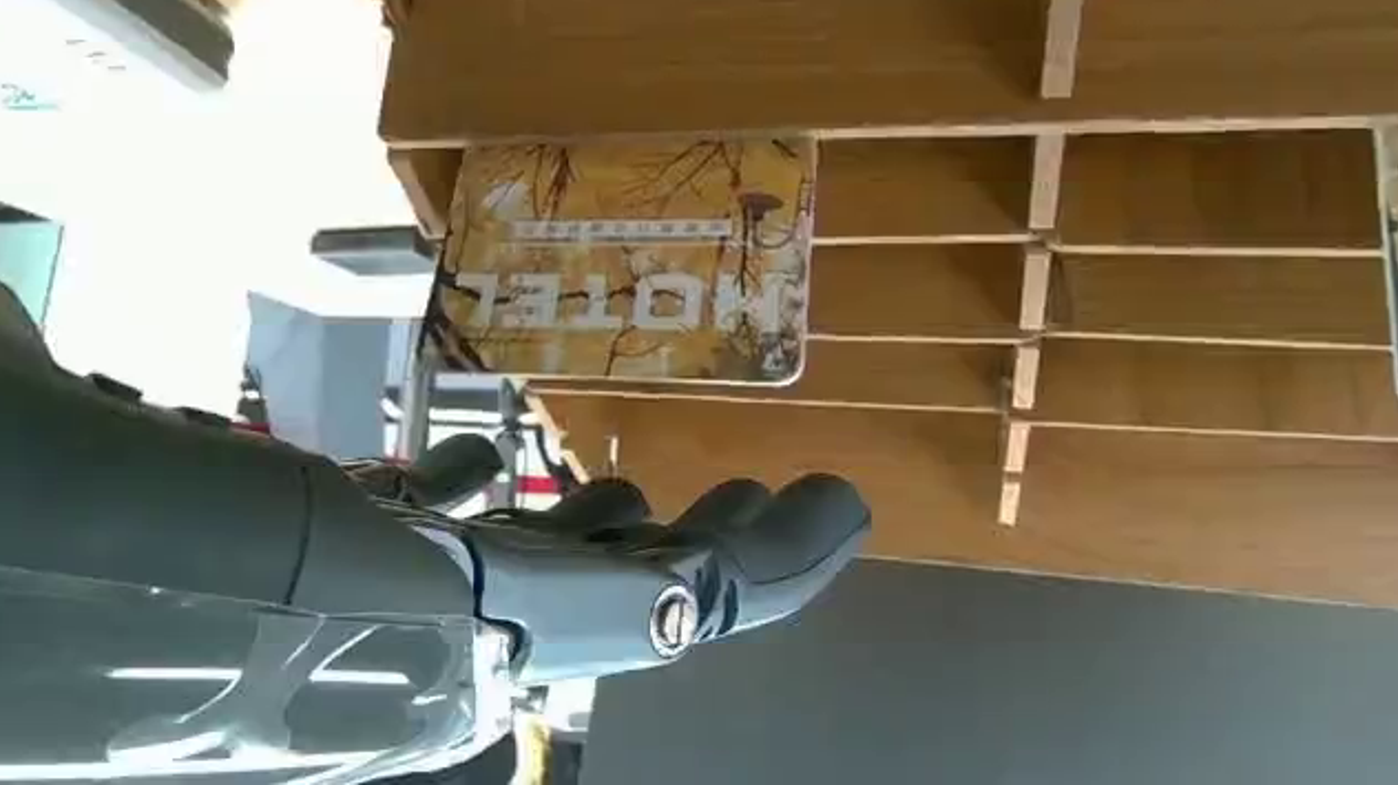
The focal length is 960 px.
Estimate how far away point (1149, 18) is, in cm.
12.2
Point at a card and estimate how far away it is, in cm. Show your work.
Position in the image: (633, 262)
Opposite edges: (443, 260), (808, 260)
Size in pixels = 808 - 443 = 365 px
Physical size ≈ 5.2 cm
Depth = focal length × physical size / size in pixels = 960 × 5.2 / 365 = 13.7 cm
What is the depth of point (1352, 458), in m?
0.208
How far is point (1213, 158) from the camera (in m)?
0.139
